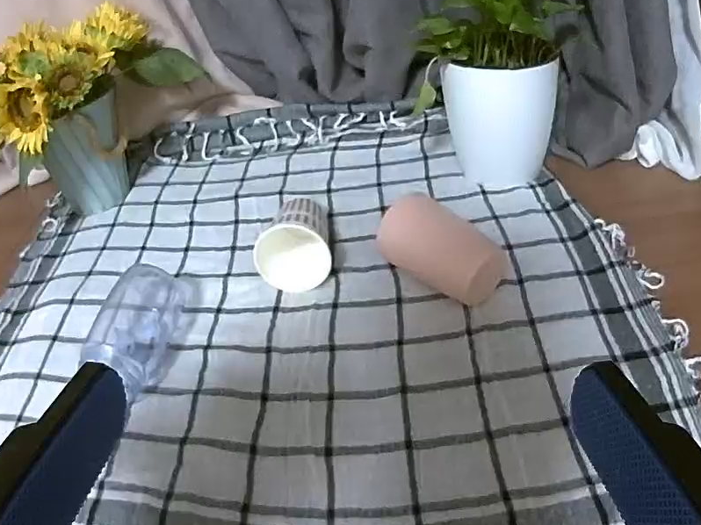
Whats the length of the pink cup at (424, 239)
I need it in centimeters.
I'd say 11.9 cm.

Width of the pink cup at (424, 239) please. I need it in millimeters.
Approximately 65 mm.

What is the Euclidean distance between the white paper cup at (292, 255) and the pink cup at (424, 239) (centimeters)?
Roughly 12.4 cm in a straight line.

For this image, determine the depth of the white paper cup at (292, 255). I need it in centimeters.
The depth is 50.2 cm.

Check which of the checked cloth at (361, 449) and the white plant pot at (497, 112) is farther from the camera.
My answer is the white plant pot.

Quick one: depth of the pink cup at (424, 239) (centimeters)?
About 47.0 cm from the camera.

